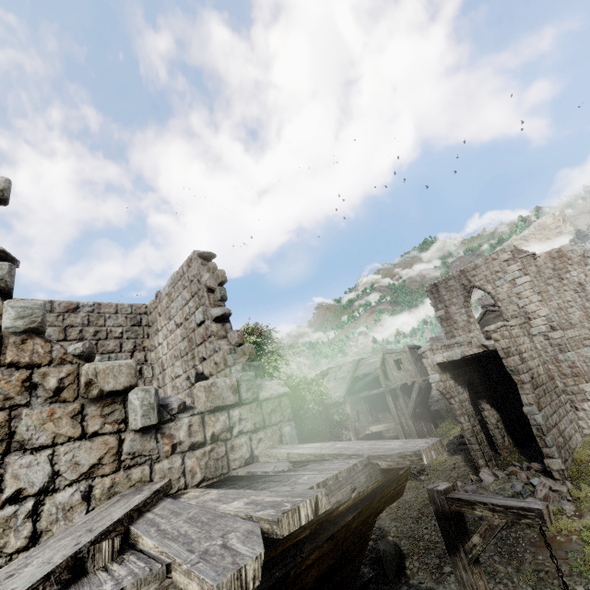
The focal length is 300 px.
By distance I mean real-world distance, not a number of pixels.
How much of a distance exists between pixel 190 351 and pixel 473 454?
15186mm

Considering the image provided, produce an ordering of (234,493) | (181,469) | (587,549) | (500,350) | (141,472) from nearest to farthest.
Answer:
(234,493) < (141,472) < (181,469) < (587,549) < (500,350)

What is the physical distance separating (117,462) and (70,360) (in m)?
1.27

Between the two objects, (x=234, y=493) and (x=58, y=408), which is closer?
(x=234, y=493)

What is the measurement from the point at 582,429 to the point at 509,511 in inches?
682

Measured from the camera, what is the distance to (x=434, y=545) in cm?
1102

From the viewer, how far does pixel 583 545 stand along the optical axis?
27.3 feet

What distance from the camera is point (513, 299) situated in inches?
700

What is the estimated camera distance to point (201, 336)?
274 inches

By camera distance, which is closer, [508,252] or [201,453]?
[201,453]

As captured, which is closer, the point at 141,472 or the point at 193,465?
the point at 141,472

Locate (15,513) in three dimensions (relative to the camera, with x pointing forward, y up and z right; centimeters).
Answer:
(268, -199, -254)

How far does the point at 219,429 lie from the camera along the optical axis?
4176mm

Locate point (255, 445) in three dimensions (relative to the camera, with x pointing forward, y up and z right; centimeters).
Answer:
(441, -226, -59)

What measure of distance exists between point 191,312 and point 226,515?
5874 millimetres

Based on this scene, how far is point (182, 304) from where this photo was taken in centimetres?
788

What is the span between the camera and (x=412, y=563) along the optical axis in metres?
10.5

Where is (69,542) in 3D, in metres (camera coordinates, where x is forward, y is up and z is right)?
(2.02, -1.69, -1.54)

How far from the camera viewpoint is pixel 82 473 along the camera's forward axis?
308cm

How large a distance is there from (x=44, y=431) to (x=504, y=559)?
511 inches

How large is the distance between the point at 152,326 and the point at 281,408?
21.1ft

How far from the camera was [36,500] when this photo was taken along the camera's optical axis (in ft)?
9.18

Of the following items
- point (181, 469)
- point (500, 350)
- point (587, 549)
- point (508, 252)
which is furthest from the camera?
point (508, 252)
